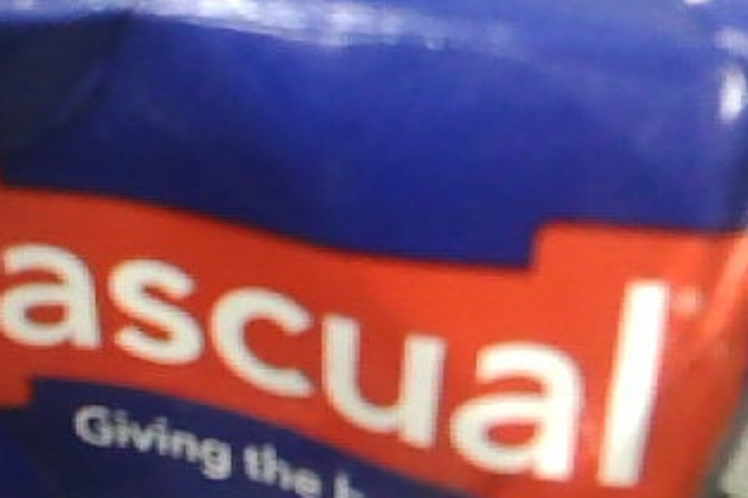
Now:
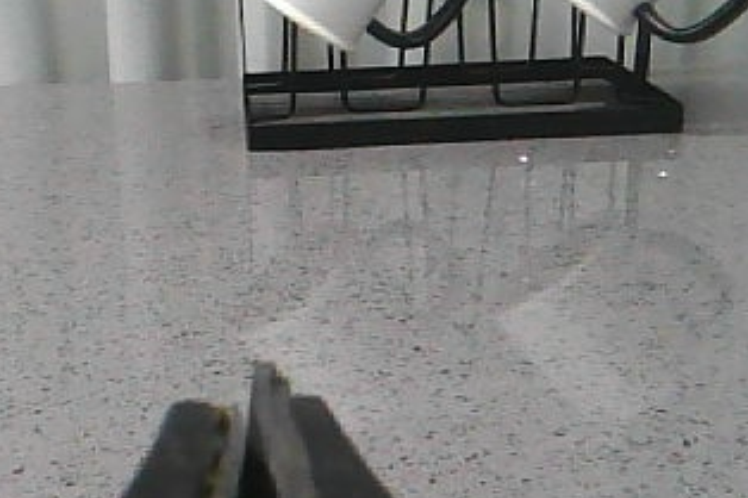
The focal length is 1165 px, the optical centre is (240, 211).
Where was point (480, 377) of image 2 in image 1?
out of view
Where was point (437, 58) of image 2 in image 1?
hidden
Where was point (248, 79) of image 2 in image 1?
out of view
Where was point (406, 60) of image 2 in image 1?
out of view
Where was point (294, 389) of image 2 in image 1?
out of view
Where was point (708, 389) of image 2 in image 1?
out of view
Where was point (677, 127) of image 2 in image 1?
hidden
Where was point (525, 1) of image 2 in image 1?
hidden
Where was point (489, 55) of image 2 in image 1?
hidden
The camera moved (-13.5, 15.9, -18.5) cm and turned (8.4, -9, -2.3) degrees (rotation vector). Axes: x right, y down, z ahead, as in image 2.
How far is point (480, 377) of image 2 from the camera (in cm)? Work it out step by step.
Match in image 1: out of view, so can't triangulate
Estimated depth ≈ 36.1 cm
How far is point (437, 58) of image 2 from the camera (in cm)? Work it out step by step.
Match in image 1: hidden, so can't triangulate
Estimated depth ≈ 74.3 cm
